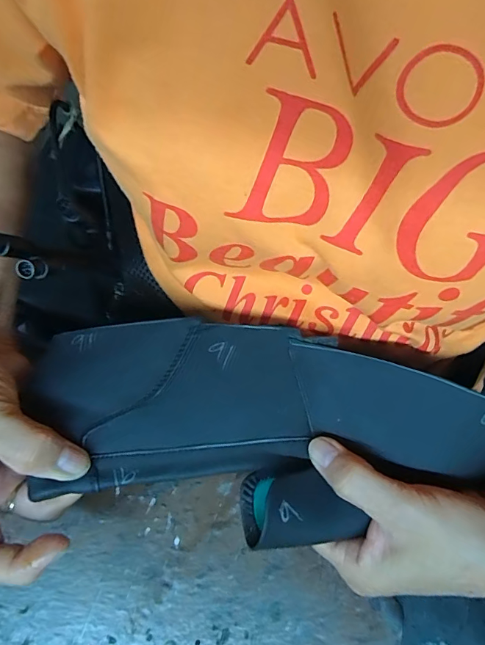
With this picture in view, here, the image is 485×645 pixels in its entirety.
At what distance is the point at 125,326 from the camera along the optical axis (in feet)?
0.773

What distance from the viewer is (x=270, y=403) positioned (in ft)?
0.749

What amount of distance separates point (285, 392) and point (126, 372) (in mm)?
89

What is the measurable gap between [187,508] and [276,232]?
0.581 feet

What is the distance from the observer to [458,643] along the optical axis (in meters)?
0.234

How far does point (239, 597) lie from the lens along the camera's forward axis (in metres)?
0.234

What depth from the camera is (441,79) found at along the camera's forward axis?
0.142 m

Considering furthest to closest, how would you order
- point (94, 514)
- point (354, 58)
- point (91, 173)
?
point (91, 173), point (94, 514), point (354, 58)

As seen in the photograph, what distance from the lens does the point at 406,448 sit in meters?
0.217

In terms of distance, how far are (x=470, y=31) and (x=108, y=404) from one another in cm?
21.8

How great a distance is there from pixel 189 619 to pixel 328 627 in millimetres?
82

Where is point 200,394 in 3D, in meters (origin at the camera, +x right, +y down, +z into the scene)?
(-0.023, 0.041, 0.229)

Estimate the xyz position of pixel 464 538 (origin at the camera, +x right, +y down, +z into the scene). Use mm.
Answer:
(102, 100, 176)

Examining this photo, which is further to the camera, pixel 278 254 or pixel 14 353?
pixel 14 353

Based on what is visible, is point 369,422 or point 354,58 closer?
point 354,58

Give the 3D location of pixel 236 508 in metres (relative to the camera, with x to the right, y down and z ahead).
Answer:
(-0.003, 0.118, 0.251)

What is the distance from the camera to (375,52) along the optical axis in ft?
0.454

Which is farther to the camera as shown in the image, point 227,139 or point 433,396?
point 433,396

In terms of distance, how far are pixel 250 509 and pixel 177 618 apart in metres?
0.089

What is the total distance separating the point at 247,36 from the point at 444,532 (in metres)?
0.222

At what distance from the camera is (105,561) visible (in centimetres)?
24.7

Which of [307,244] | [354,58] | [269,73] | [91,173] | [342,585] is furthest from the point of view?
[91,173]

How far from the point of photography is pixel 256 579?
0.237 metres
